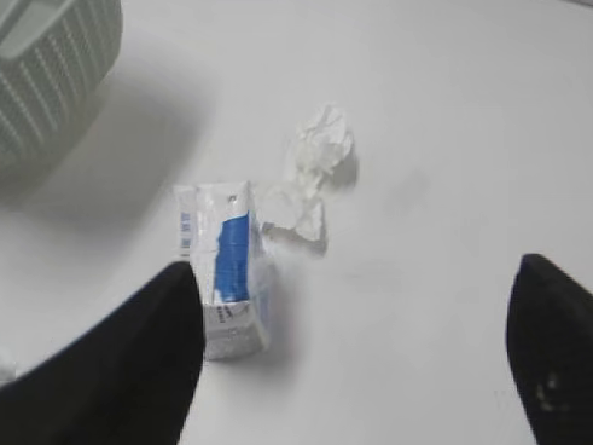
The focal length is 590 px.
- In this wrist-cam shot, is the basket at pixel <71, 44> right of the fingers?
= no
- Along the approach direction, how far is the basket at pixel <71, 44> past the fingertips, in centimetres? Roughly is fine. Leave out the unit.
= 21
